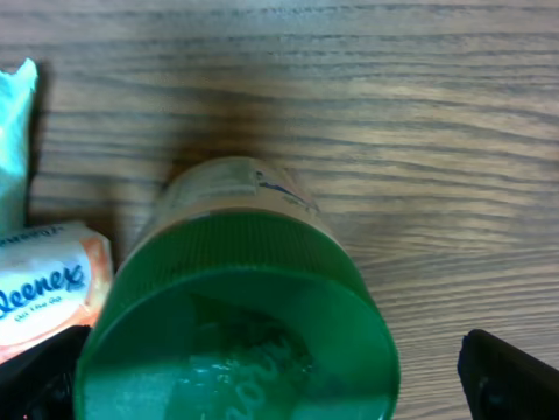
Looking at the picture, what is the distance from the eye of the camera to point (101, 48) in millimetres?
125

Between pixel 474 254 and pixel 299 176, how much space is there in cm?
9.1

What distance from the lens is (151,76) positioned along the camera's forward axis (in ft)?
0.426

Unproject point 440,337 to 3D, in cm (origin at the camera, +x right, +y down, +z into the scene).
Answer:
(8.0, 6.3, 18.7)

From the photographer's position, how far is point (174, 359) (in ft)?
0.222

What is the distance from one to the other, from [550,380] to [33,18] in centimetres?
16.5

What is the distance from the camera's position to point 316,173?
149 millimetres

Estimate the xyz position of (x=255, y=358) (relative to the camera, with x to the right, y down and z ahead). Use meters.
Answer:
(-0.004, 0.027, 0.070)

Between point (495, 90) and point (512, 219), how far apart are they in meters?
0.059

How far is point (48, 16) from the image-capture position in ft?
0.393

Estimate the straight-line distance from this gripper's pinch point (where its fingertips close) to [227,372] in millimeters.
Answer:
27

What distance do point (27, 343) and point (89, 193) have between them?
55 mm

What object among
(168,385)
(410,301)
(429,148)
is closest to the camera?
(168,385)

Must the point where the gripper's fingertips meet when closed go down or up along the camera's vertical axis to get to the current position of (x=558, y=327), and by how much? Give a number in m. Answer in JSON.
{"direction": "down", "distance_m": 0.026}

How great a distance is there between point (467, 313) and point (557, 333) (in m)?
0.057

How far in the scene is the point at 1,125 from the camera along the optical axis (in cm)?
11.3

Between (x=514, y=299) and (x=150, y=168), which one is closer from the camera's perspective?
(x=150, y=168)

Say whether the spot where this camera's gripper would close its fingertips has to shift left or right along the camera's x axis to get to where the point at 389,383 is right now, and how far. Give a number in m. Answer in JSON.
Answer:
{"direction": "right", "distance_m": 0.022}

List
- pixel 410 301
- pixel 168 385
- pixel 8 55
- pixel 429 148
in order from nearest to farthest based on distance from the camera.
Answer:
pixel 168 385 → pixel 8 55 → pixel 429 148 → pixel 410 301

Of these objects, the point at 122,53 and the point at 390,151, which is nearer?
the point at 122,53

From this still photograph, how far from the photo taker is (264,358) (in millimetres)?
70

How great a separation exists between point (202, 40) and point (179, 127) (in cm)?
3.1

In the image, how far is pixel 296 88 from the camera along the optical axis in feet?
0.450

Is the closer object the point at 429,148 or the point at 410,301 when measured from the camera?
the point at 429,148

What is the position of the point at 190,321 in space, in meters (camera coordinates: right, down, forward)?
(-0.016, 0.019, 0.066)

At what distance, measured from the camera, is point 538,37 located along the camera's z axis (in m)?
0.141

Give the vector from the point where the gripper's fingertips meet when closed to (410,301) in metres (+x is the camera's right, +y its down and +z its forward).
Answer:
(0.061, 0.009, 0.082)
